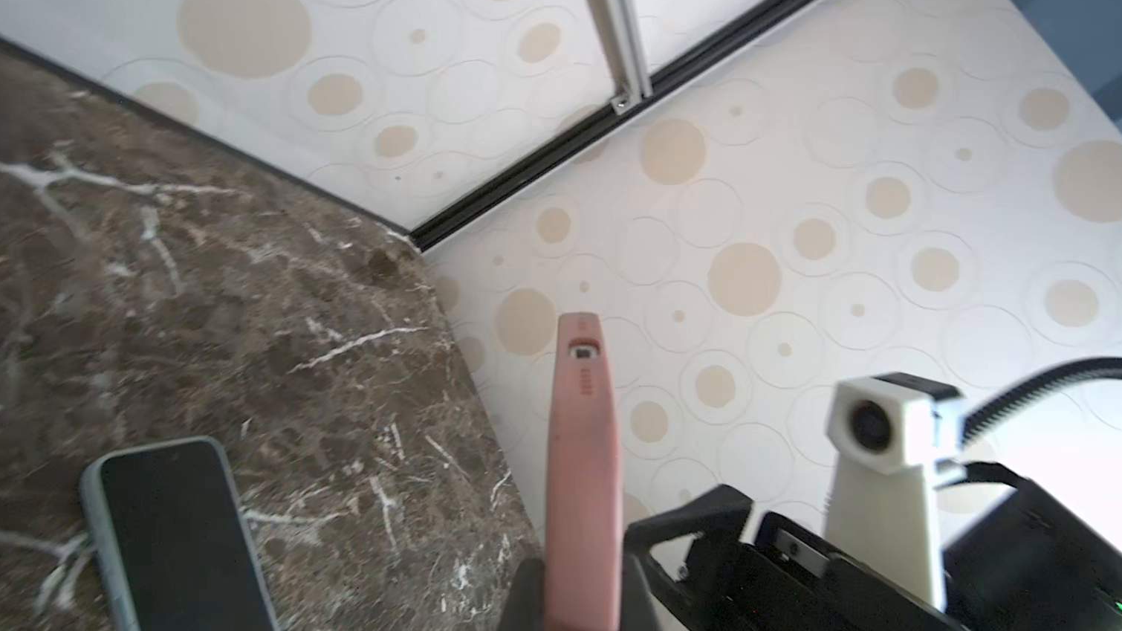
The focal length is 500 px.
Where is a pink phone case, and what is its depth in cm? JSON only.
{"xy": [582, 476], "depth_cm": 7.4}
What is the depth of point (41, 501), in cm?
24.2
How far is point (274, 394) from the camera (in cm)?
40.4
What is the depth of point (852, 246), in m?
0.72
